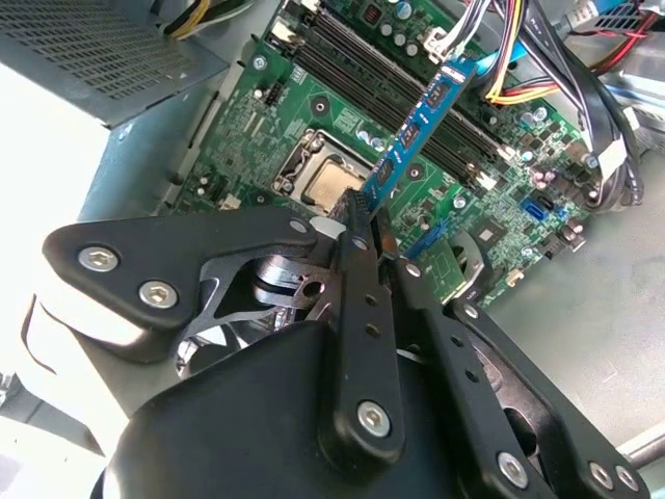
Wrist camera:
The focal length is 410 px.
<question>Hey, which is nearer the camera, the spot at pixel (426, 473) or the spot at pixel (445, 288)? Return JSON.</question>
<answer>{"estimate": "spot at pixel (426, 473)"}</answer>
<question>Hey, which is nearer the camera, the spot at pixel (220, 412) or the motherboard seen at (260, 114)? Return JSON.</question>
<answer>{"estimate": "spot at pixel (220, 412)"}</answer>
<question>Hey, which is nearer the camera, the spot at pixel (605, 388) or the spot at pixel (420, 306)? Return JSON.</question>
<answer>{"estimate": "spot at pixel (420, 306)"}</answer>
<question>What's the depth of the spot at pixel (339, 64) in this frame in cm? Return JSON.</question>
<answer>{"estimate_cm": 23.8}</answer>
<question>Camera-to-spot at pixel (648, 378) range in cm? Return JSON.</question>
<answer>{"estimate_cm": 20.4}</answer>
